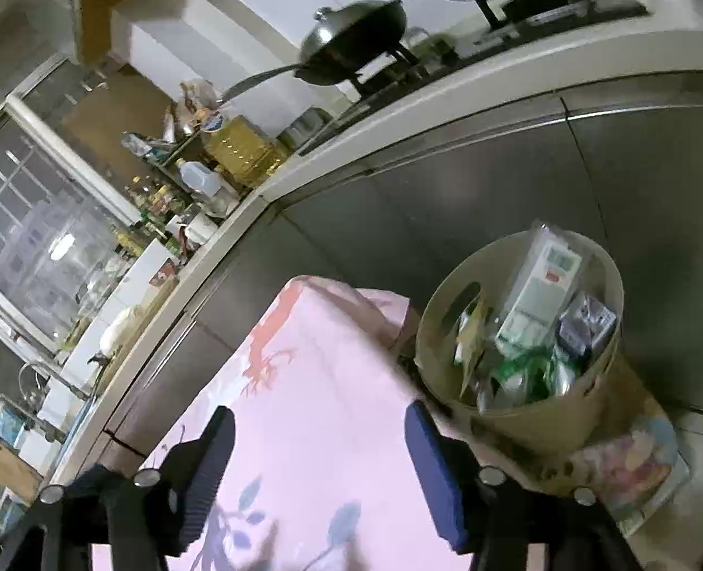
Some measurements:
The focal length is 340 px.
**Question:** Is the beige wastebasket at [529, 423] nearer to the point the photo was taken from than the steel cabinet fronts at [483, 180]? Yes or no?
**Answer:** Yes.

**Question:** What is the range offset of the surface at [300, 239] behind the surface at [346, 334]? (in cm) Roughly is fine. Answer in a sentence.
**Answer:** Seen from the camera, the surface at [300, 239] lies further off than the surface at [346, 334] by about 58cm.

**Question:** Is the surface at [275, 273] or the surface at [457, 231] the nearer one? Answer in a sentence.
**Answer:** For the surface at [275, 273] versus the surface at [457, 231], closer to the camera is the surface at [457, 231].

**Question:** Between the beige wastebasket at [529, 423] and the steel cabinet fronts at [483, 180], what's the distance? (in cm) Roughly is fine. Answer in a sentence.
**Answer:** Going straight from the beige wastebasket at [529, 423] to the steel cabinet fronts at [483, 180] covers 34cm.

